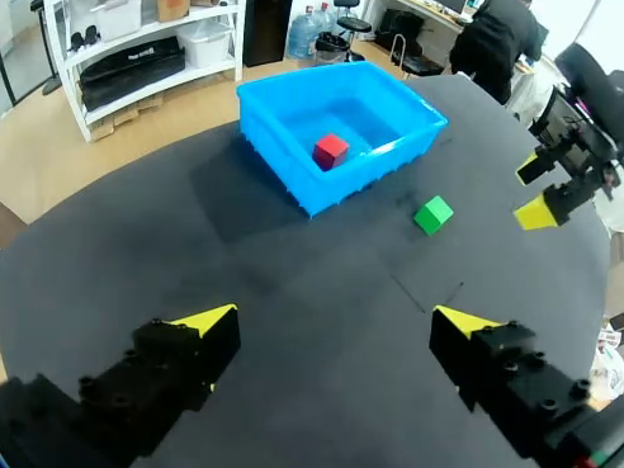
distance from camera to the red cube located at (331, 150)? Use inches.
~11.3 in
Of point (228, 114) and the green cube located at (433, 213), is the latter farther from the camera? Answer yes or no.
no
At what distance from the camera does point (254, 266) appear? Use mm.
~247 mm
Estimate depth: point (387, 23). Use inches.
~80.1 in
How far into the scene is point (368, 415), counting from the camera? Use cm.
~18.7 cm
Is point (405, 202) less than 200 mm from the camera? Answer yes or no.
no
